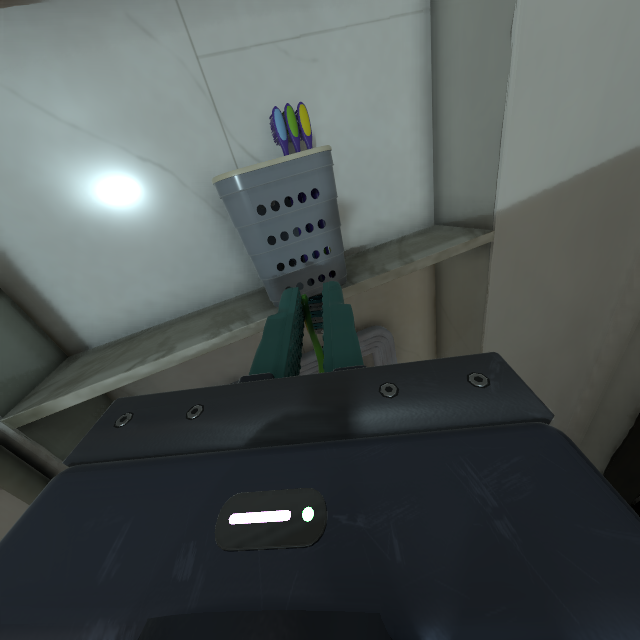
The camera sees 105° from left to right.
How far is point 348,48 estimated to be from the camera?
271 mm

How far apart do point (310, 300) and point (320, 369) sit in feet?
0.182

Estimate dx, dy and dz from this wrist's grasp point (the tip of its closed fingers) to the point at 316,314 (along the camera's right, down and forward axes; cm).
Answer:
(0.2, 1.0, -0.3)

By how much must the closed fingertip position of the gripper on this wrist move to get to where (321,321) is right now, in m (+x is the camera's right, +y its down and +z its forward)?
(0.005, 0.015, 0.000)

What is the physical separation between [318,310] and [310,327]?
0.47 inches

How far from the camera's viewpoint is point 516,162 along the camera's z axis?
0.277m

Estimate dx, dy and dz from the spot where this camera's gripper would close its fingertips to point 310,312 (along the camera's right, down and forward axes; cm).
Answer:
(-0.2, 0.9, -0.4)

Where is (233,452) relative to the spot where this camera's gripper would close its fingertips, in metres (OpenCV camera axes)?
(-0.015, 0.042, -0.100)

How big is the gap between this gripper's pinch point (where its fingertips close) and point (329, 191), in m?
0.129

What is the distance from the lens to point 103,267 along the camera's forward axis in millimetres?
283

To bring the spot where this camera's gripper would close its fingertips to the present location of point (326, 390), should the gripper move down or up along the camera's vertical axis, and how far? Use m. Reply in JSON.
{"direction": "down", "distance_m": 0.032}

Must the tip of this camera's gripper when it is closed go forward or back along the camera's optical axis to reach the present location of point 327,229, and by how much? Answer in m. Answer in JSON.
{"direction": "forward", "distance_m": 0.087}

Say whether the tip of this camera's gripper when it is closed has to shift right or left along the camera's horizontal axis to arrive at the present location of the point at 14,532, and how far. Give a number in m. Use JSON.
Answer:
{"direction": "left", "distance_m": 0.054}

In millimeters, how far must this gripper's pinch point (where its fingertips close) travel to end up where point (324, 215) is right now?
119

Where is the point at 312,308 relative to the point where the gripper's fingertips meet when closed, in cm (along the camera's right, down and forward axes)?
(-0.1, 0.7, -0.6)

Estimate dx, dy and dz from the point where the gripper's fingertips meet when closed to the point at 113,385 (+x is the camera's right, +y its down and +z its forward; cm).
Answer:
(-19.8, 7.8, 8.3)

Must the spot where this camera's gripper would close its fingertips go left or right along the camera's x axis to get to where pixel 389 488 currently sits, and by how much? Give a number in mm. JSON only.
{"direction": "right", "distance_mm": 16}

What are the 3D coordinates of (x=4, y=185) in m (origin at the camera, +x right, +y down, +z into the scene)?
(-0.304, -0.129, 0.232)

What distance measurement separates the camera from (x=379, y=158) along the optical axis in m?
0.329
